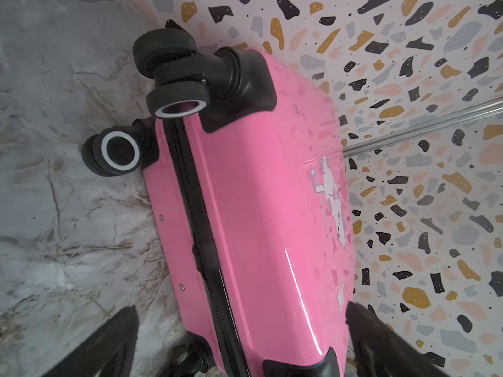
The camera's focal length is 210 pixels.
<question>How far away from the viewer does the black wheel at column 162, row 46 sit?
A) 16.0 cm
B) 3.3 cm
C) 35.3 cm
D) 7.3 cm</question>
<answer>A)</answer>
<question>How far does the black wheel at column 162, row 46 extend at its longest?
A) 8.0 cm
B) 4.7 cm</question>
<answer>B)</answer>
